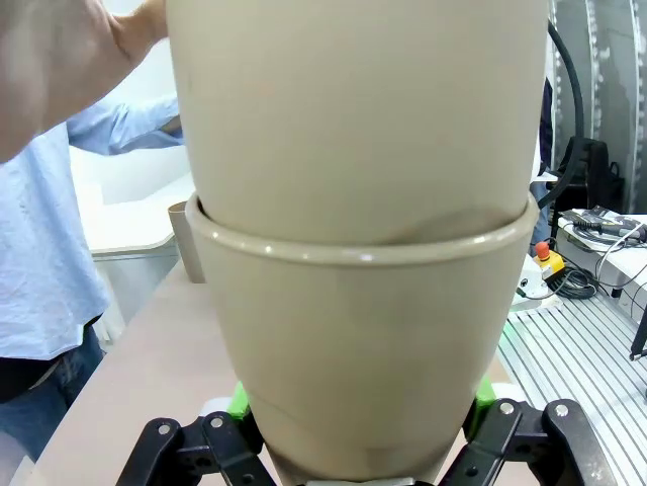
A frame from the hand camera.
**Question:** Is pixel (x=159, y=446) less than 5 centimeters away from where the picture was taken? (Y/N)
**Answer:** N.

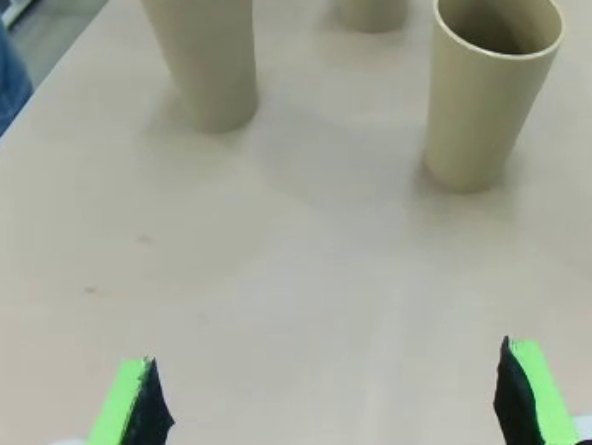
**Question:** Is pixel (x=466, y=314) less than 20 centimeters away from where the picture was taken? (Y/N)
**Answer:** N.

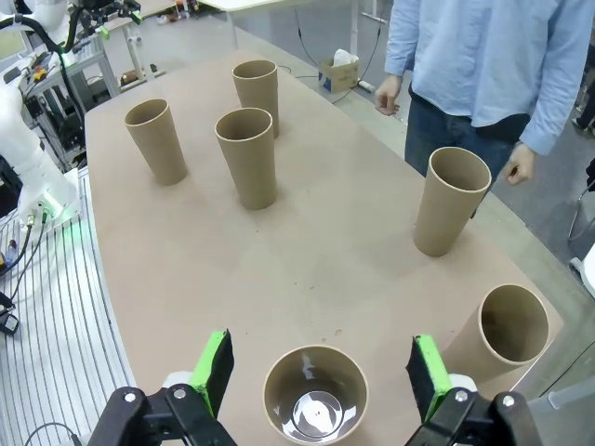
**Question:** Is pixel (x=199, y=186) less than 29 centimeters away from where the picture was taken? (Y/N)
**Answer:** N.

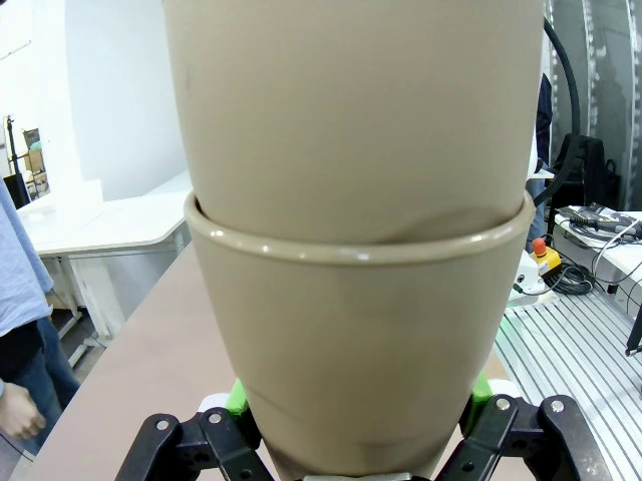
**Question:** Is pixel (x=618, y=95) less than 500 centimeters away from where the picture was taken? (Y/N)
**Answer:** Y.

